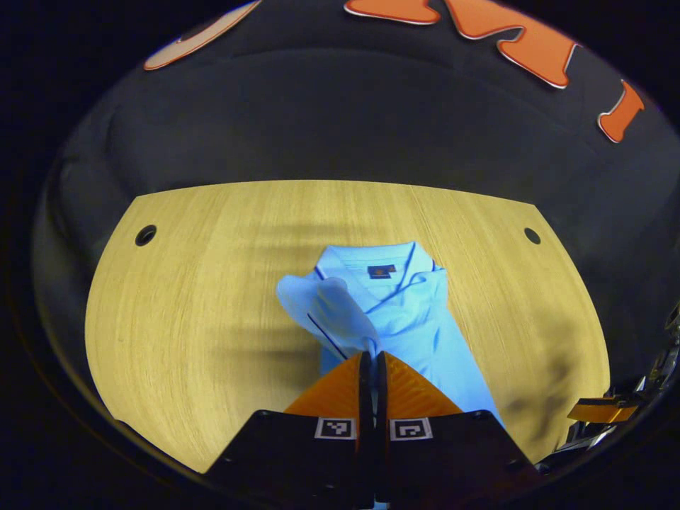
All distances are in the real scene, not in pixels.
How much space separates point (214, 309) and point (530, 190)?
31.19 inches

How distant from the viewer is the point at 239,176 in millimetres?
418

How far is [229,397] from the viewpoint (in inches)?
8.09

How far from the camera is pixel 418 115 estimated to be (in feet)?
1.02

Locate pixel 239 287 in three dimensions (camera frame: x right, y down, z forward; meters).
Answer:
(-0.149, 0.053, 0.306)

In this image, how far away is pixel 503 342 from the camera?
258mm

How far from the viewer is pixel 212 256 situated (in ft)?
1.10

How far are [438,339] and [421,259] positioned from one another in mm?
151

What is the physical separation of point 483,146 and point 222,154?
526 mm

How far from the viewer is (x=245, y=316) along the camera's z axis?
0.915 ft

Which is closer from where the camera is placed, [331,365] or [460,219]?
[331,365]

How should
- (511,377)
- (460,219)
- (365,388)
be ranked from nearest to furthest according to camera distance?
(365,388) → (511,377) → (460,219)

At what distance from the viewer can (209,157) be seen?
35.2cm

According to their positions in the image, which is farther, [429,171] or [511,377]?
[429,171]

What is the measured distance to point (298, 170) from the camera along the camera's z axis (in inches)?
17.10

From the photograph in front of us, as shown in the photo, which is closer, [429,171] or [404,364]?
[404,364]

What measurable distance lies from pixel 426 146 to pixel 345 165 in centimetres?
16.8

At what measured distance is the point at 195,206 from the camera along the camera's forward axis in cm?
40.4

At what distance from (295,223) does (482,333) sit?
0.37m

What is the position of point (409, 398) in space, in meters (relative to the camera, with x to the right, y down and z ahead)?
(0.030, 0.078, 0.084)

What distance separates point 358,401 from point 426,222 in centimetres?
39.5

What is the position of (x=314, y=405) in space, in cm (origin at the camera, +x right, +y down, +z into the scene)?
(-1.5, 7.8, 8.3)

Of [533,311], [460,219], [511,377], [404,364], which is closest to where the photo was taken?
[404,364]
